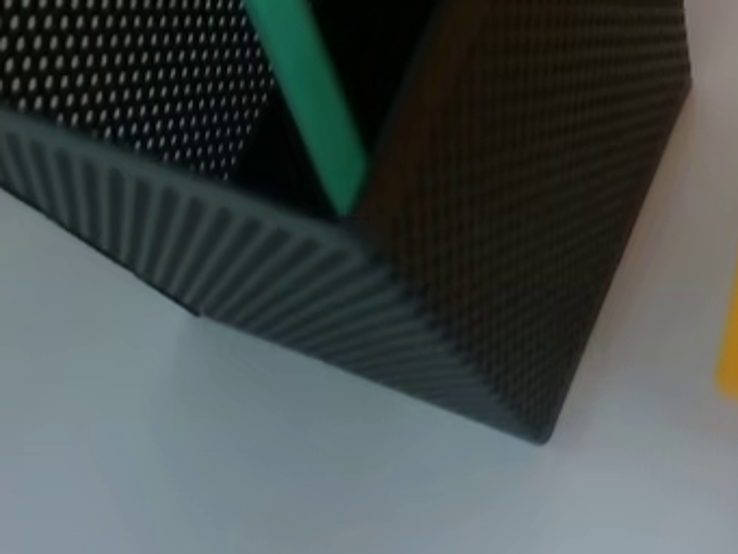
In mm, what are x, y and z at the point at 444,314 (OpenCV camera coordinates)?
(8, 4, 146)

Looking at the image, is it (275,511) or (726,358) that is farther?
(275,511)

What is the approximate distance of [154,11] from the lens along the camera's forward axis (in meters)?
0.20

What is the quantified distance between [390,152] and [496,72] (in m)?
0.02

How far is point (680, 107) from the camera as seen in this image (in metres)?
0.22

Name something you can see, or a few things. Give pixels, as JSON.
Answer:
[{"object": "pen holder", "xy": [343, 59]}]

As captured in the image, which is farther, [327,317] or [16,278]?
[16,278]

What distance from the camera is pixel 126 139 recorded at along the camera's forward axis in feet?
0.67

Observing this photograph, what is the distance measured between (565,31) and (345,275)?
39 mm

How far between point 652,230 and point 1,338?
12.1 centimetres

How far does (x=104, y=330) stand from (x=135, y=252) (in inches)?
2.39

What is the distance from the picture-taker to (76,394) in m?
0.24

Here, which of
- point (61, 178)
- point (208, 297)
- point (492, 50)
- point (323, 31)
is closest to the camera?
point (492, 50)

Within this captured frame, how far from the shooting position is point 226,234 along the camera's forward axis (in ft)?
0.47

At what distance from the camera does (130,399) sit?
0.24 m

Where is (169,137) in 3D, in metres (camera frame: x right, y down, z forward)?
(-0.032, -0.023, 0.215)

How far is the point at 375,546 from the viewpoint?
217 mm

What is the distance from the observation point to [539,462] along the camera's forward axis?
213mm
